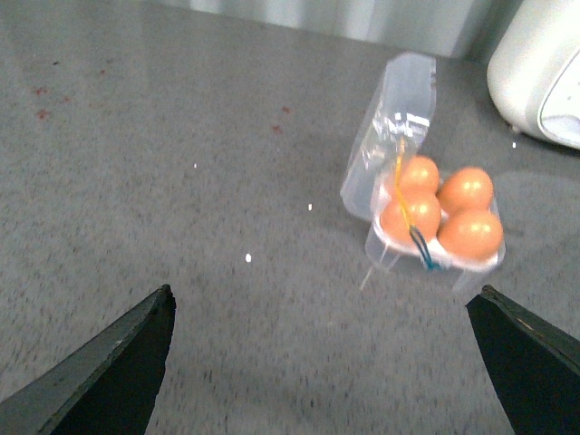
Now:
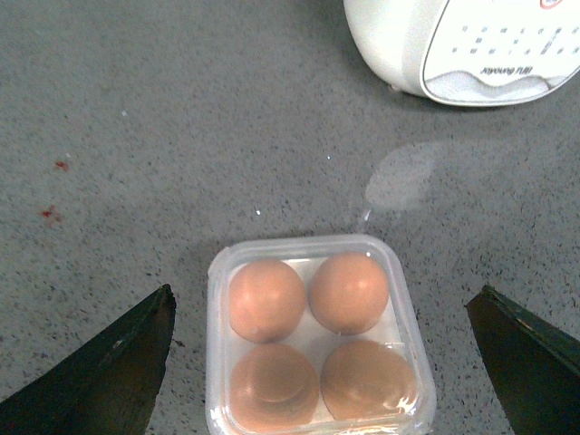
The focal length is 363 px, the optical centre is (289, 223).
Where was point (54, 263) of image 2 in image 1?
[276, 150]
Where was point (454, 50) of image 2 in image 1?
[569, 98]
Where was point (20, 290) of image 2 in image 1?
[256, 156]
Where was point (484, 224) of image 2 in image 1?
[568, 217]
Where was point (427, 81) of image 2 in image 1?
[543, 119]
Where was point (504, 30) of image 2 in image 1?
out of view
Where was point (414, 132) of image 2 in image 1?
[524, 156]
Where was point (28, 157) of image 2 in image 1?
[266, 101]
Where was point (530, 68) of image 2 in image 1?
out of view
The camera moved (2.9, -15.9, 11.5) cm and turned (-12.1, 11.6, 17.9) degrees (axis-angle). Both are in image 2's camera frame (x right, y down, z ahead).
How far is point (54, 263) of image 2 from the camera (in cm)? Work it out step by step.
In image 1: (276, 150)
Lens distortion: small
Without the rotation = (276, 150) rotated by (12.1, -11.6, -17.9) degrees = (161, 83)
Disparity in y = 83 - 263 = -180 px
Pixels from centre = 83 - 223 = -140 px
Depth = (focal length · move down - pixels from centre · move ahead) / disparity = (363 · (-15.9) - (-140) · 11.5) / (-180) = (-5771.7 - (-1610)) / (-180) = -4161.7 / (-180) = 23.1 cm
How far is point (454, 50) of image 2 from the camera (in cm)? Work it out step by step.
In image 1: (569, 98)
Lens distortion: small
Without the rotation = (569, 98) rotated by (12.1, -11.6, -17.9) degrees = (431, -46)
Disparity in y = -46 - 50 = -96 px
Pixels from centre = -46 - 223 = -269 px
Depth = (focal length · move down - pixels from centre · move ahead) / disparity = (363 · (-15.9) - (-269) · 11.5) / (-96) = (-5771.7 - (-3093.5)) / (-96) = -2678.2 / (-96) = 27.9 cm
